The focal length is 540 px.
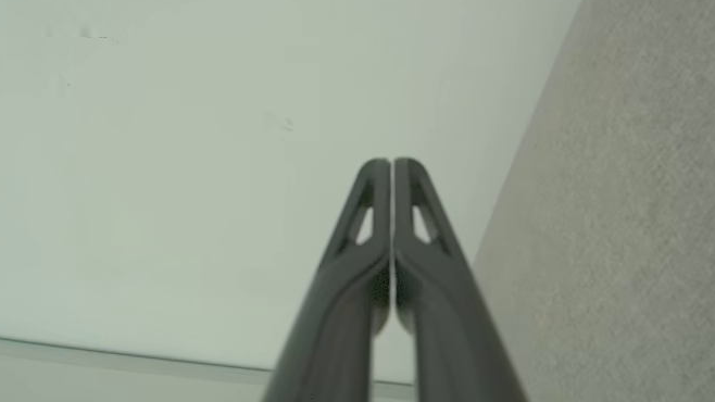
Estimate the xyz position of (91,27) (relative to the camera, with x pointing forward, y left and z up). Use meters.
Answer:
(0.673, 0.340, 0.222)

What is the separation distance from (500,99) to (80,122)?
59.2 cm

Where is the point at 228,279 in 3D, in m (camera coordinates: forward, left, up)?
(0.972, 0.227, -0.136)

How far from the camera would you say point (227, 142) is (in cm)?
77.6

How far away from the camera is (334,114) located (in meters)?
0.728

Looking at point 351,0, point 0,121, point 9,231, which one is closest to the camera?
point 351,0

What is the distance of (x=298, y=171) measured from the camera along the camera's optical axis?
0.801m

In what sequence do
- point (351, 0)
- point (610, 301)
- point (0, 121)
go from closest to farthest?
point (610, 301) < point (351, 0) < point (0, 121)

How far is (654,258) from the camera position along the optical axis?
24.3 cm

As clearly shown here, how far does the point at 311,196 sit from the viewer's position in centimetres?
83.2

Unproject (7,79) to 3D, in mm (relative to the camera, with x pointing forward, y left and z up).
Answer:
(733, 483, 167)

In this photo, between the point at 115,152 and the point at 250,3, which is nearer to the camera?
the point at 250,3

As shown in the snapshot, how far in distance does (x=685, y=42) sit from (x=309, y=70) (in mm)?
510

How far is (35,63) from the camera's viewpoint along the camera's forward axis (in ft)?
2.342

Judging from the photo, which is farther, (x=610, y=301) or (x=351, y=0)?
(x=351, y=0)

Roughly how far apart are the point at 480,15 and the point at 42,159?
0.678 m

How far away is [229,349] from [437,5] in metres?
0.803

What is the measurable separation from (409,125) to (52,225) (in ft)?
2.047

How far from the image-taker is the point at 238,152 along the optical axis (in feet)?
2.586

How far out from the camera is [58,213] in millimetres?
895

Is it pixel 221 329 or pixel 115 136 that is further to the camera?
pixel 221 329

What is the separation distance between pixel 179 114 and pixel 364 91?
0.870 ft

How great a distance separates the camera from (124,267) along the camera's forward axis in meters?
0.968
